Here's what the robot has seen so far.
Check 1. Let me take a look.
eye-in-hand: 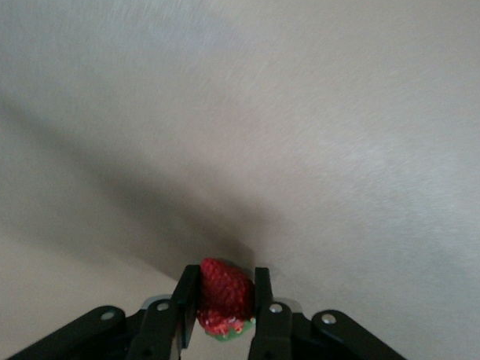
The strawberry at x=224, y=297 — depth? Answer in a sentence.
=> From the lens, the strawberry at x=224, y=297 is about 14.5 centimetres away.
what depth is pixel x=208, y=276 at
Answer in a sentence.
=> The image puts pixel x=208, y=276 at a depth of 15.1 centimetres.
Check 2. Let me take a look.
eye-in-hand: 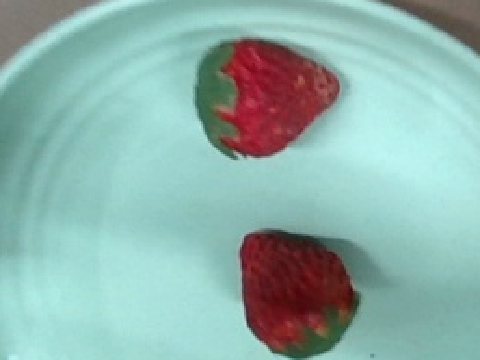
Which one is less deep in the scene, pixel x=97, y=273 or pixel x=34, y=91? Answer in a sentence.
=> Between pixel x=97, y=273 and pixel x=34, y=91, the one more in the foreground is pixel x=34, y=91.
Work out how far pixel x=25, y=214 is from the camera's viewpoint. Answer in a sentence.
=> The distance from the camera to pixel x=25, y=214 is 23.0 centimetres.
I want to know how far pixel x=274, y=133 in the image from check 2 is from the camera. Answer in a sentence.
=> The camera is separated from pixel x=274, y=133 in the image from check 2 by 18.2 centimetres.
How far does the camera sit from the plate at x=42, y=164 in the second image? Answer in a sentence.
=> The depth of the plate at x=42, y=164 in the second image is 22.3 centimetres.
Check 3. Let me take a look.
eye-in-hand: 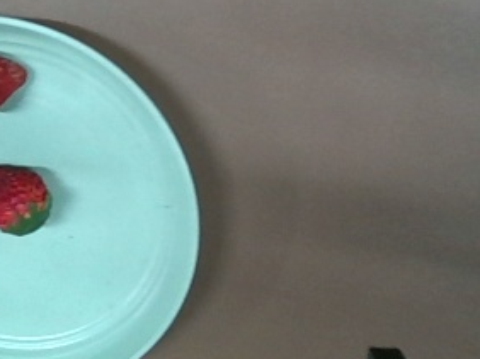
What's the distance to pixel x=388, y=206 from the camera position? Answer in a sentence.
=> The estimated depth of pixel x=388, y=206 from the camera is 33.9 centimetres.
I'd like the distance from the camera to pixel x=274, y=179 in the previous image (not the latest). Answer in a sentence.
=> The image puts pixel x=274, y=179 in the previous image (not the latest) at a depth of 21.3 centimetres.
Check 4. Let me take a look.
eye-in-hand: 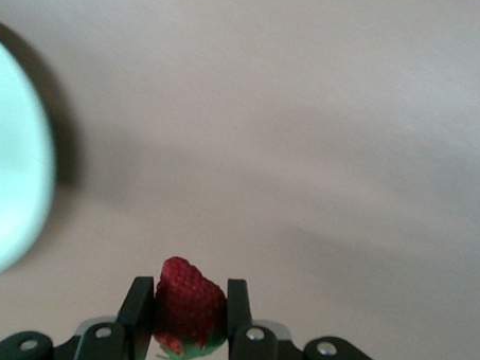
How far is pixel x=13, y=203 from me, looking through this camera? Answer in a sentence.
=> Seen from the camera, pixel x=13, y=203 lies at a depth of 28.2 centimetres.
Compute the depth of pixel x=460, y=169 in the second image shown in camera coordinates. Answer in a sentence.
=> The range from the camera to pixel x=460, y=169 in the second image shown is 19.5 centimetres.
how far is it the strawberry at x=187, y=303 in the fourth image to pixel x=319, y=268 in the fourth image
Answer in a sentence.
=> Going straight from the strawberry at x=187, y=303 in the fourth image to pixel x=319, y=268 in the fourth image covers 16.7 centimetres.
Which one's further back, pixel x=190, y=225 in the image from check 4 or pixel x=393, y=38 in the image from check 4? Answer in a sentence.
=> Between pixel x=190, y=225 in the image from check 4 and pixel x=393, y=38 in the image from check 4, the object deeper in the scene is pixel x=190, y=225 in the image from check 4.
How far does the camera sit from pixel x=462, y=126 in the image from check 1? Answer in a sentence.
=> Pixel x=462, y=126 in the image from check 1 has a depth from the camera of 14.3 centimetres.
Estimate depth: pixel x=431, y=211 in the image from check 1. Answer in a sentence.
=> Pixel x=431, y=211 in the image from check 1 has a depth from the camera of 15.3 centimetres.
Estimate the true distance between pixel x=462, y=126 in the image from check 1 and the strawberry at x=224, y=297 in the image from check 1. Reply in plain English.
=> Straight-line distance, pixel x=462, y=126 in the image from check 1 to the strawberry at x=224, y=297 in the image from check 1: 14.0 centimetres.
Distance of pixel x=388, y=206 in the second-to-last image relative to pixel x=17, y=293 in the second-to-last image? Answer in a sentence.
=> The direct distance between pixel x=17, y=293 in the second-to-last image and pixel x=388, y=206 in the second-to-last image works out to 20.0 centimetres.
